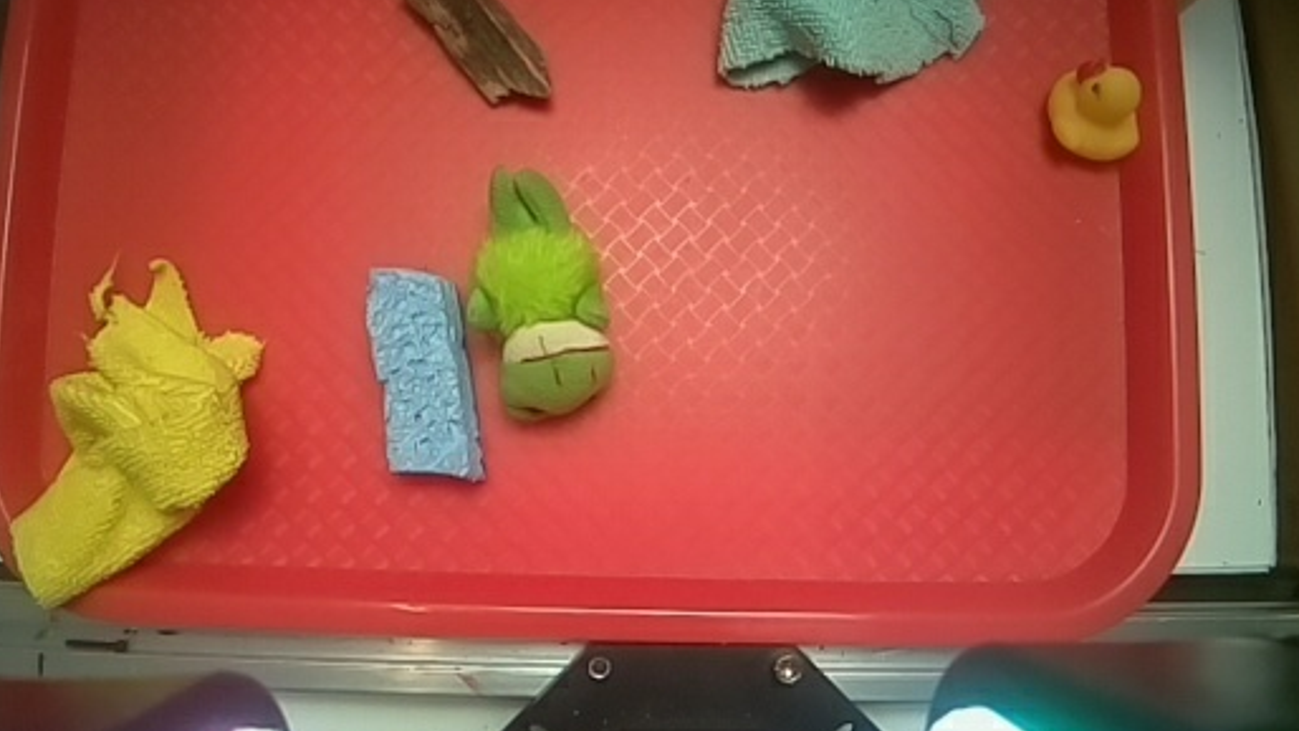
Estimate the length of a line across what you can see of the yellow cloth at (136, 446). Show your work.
True size ≈ 10.5 cm
Edge pixels: (67, 603), (194, 319)
Size in pixels = √((194 - 67)² + (603 - 319)²) = 311 px
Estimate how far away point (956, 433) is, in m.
0.29
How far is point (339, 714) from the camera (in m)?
0.28
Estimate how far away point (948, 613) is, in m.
0.27
